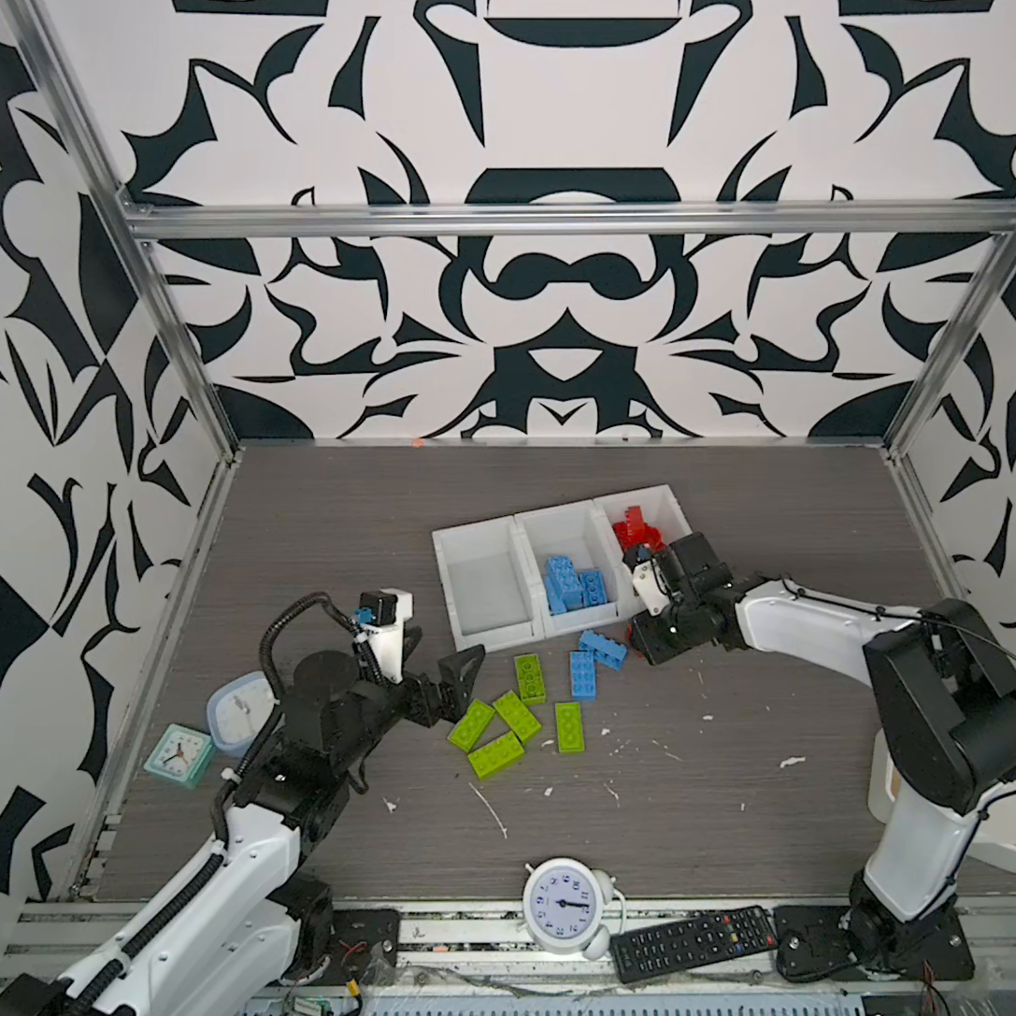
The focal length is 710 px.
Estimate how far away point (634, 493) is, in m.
1.06
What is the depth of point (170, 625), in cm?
106.4
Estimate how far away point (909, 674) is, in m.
0.51
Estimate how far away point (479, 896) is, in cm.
79.2
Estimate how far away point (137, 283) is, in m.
1.01
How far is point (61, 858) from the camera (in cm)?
84.6
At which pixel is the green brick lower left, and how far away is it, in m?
(495, 757), 0.873 m
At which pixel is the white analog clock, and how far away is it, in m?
(565, 898), 0.763 m
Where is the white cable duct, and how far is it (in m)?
(607, 1015), 0.719 m
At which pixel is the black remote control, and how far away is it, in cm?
(644, 952), 73.5 cm
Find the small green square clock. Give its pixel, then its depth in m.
(182, 753), 0.871 m
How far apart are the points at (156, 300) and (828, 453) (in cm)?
111.2
